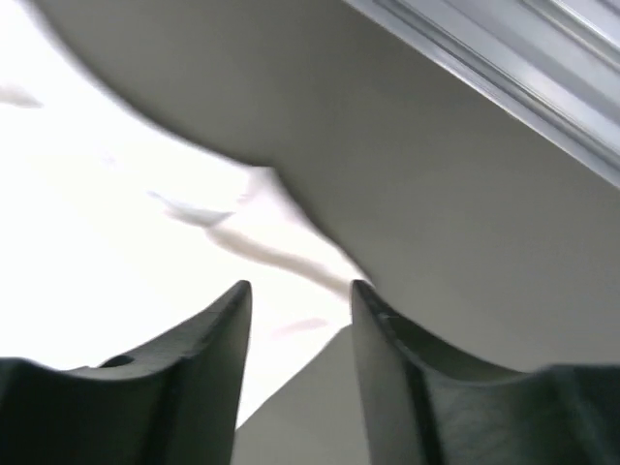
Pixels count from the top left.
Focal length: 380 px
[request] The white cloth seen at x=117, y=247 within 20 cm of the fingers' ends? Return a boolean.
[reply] true
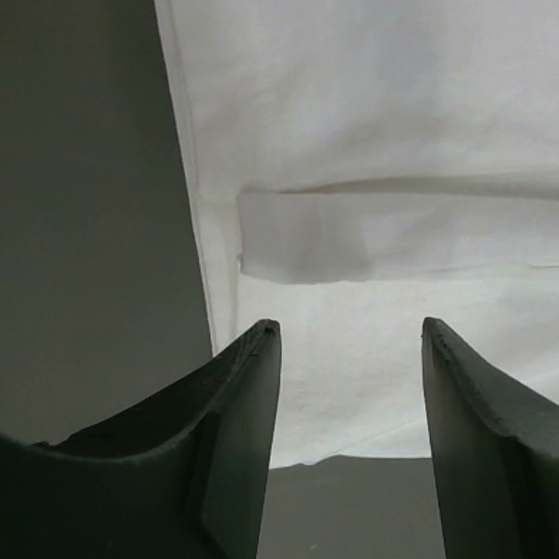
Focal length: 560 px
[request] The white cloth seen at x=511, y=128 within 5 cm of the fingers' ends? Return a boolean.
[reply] false
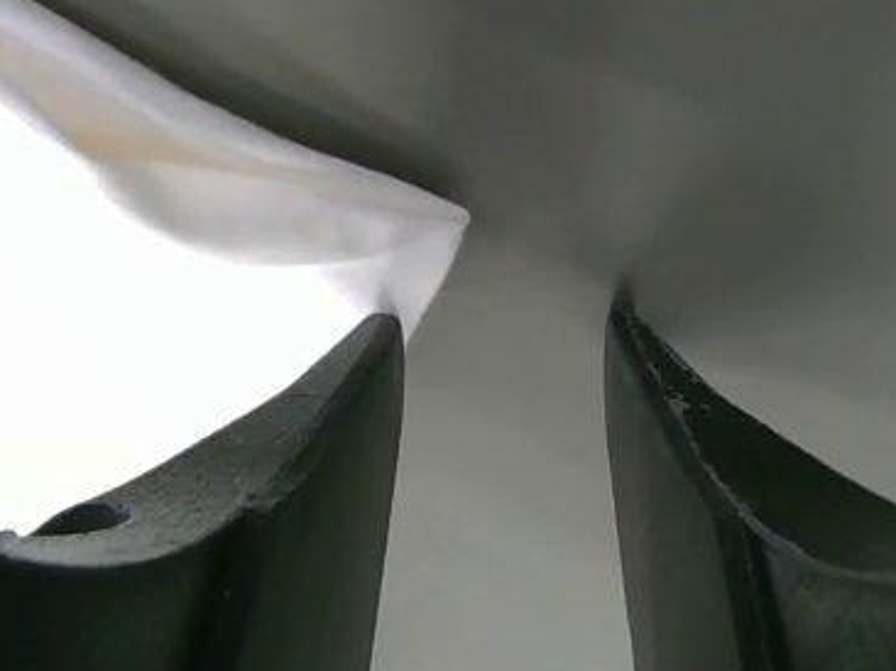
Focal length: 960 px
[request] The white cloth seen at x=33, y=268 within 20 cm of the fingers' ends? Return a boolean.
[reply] true
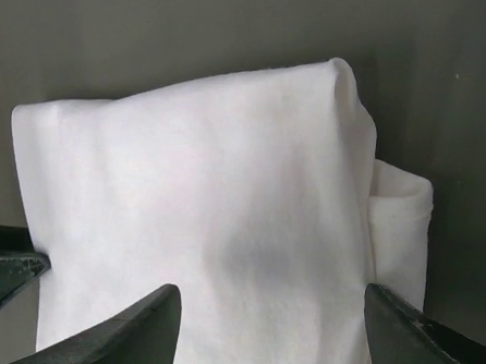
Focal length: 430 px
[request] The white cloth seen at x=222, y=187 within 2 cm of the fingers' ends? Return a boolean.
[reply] false
